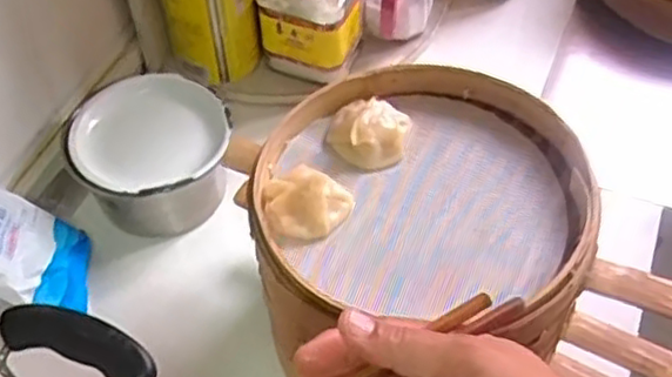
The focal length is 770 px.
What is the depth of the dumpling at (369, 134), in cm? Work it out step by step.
Opposite edges: (326, 133), (410, 133)
Real size ≈ 6.5 cm
Size in the image = 410 - 326 = 84 px
Distance = focal length × real size / size in the image = 770 × 6.5 / 84 = 59.6 cm
